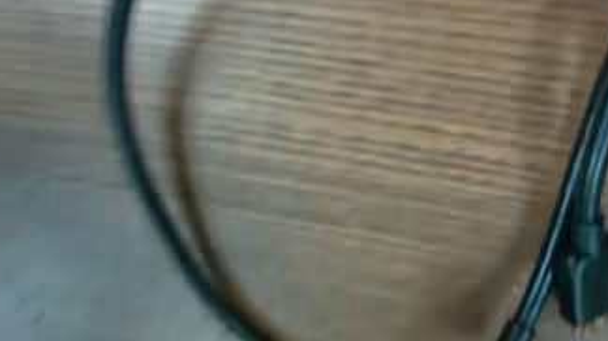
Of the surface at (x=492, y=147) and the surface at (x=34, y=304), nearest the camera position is the surface at (x=492, y=147).
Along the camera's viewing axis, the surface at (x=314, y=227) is 0.165 meters out.
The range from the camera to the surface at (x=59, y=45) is 0.169 meters.
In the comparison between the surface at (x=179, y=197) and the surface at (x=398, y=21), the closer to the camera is the surface at (x=398, y=21).
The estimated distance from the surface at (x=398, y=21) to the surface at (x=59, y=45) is 0.091 meters.
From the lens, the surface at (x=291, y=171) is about 0.162 meters away.
